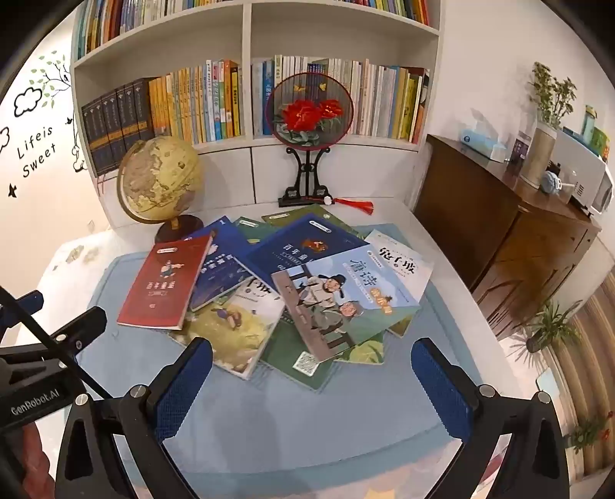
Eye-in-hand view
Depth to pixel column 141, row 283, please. approx. 15.6 inches
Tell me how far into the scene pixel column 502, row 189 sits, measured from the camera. approx. 13.9 inches
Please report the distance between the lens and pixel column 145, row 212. approx. 15.3 inches
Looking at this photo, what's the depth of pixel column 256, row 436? approx. 9.6 inches
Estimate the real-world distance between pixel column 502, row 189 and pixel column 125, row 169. approx. 30.4 inches
